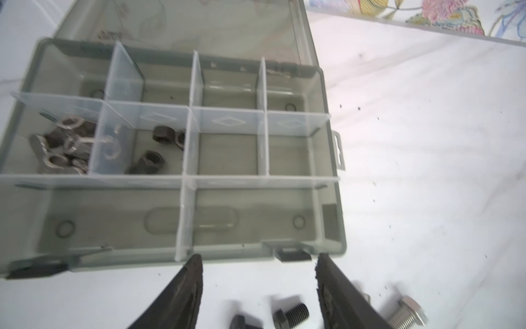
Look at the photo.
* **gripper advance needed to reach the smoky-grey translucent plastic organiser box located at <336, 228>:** 0.075 m
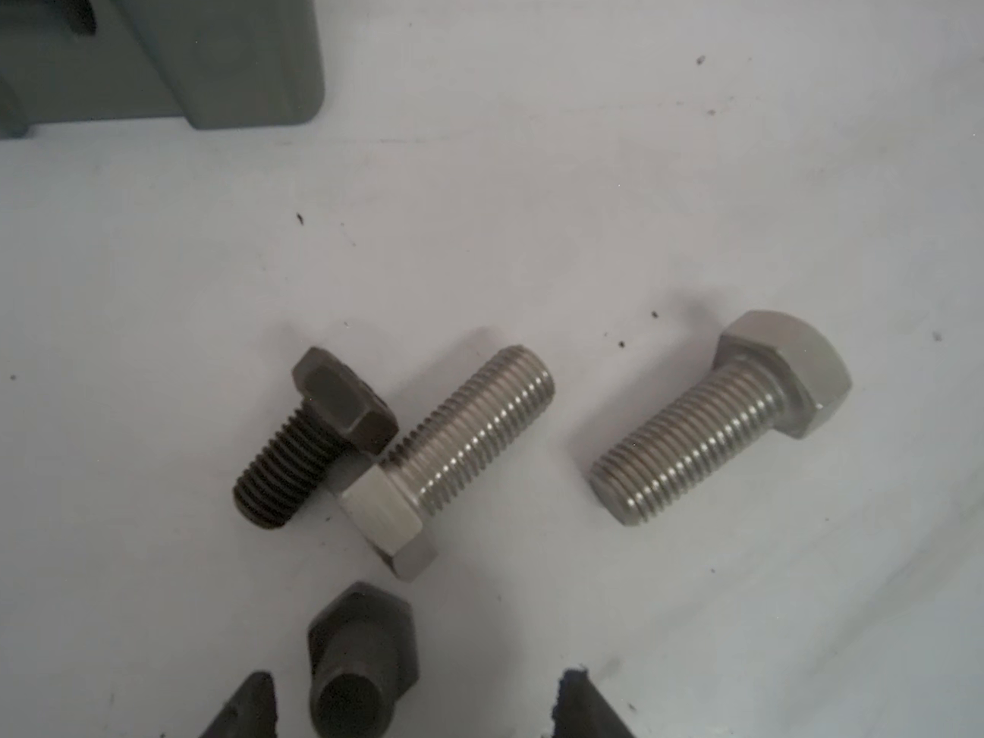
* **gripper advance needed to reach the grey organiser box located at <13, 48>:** 0.050 m
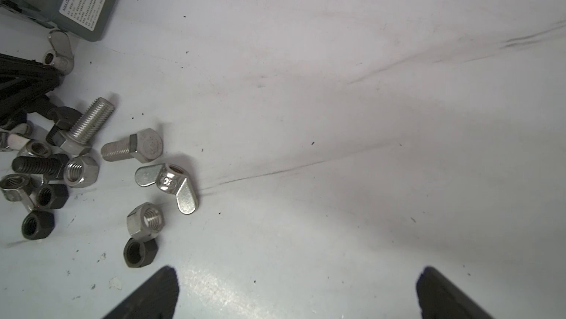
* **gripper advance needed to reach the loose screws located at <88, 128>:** 0.142 m
